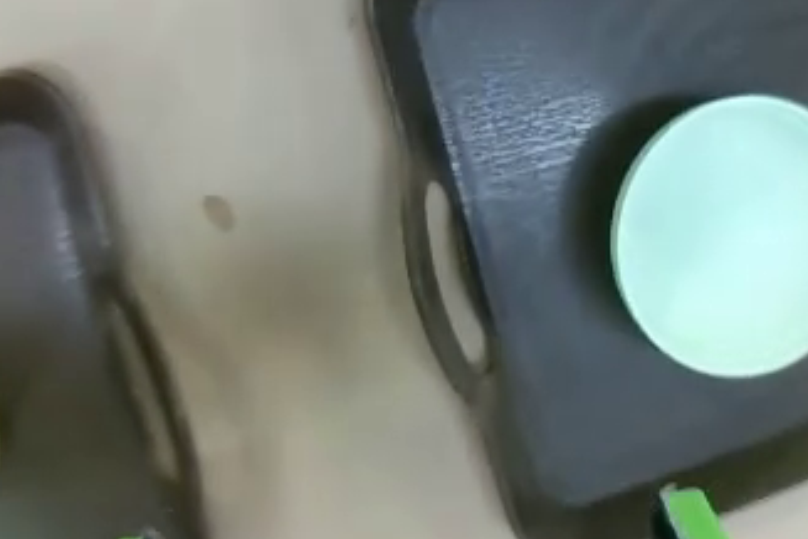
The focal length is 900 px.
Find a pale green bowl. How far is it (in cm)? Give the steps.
Location: (744, 213)
Edges: (741, 97), (741, 377)
Size in the image = 377 - 97 = 280 px
Real size: about 11.4 cm
Distance from the camera = focal length * real size / size in the image = 900 * 11.4 / 280 = 36.6 cm
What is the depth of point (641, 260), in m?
0.346
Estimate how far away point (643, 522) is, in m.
0.394
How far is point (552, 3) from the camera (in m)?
0.381
